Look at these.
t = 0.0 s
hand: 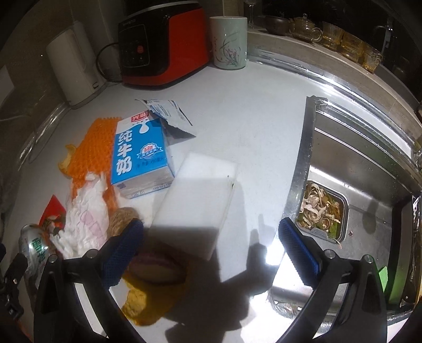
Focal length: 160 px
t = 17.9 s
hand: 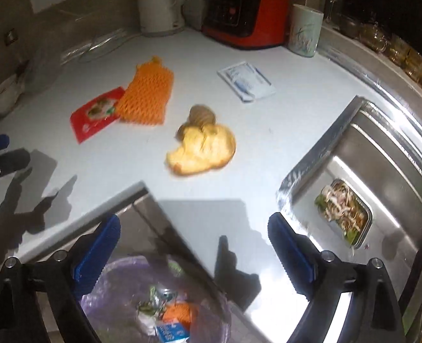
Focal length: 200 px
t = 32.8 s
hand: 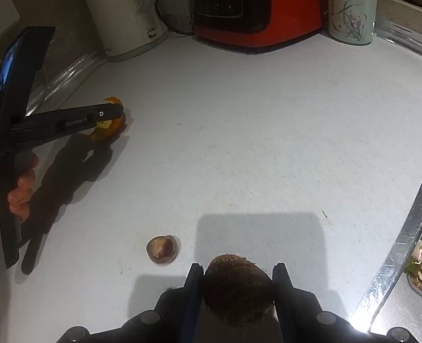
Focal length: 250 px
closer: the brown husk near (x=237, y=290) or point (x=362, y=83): the brown husk near (x=237, y=290)
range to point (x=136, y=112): 33 cm
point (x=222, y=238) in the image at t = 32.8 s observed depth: 19 cm
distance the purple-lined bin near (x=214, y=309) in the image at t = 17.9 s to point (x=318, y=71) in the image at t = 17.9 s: 54 cm
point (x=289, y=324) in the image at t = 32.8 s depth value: 7 cm
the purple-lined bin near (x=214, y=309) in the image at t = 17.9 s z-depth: 27 cm
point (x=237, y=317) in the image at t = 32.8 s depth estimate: 10 cm
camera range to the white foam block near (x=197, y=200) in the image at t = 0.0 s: 15 cm
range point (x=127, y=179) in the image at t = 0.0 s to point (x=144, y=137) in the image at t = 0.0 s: 5 cm
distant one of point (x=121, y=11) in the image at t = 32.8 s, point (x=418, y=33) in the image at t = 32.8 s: point (x=121, y=11) in the image at t = 32.8 s
